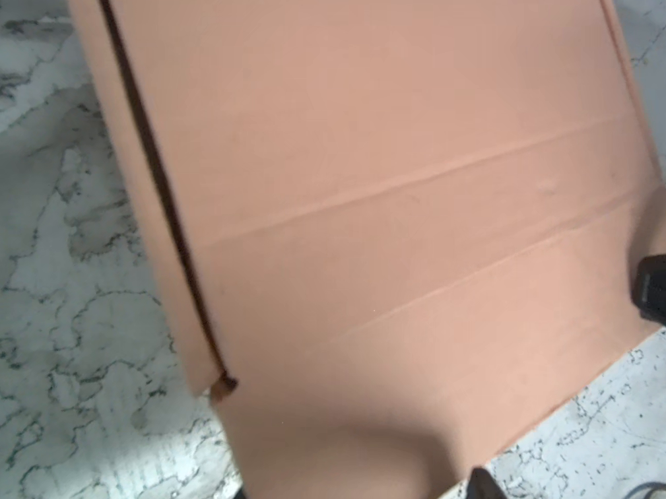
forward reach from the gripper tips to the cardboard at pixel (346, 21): 3.7 centimeters
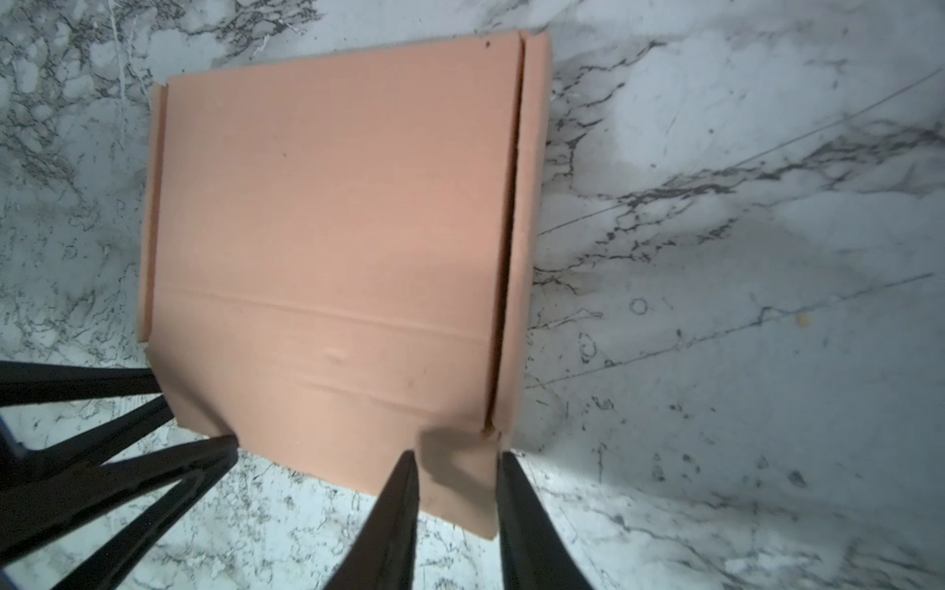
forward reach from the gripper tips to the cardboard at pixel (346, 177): 4.3 centimeters
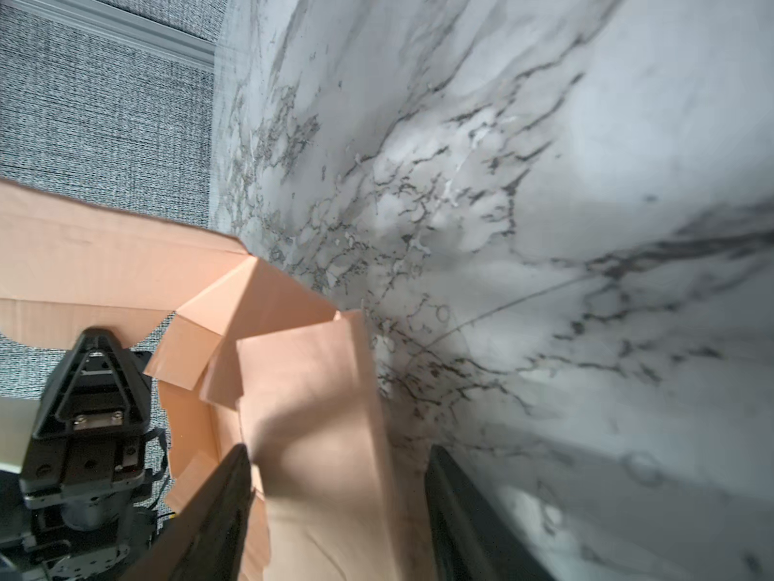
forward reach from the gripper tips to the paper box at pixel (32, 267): 6.4 centimeters
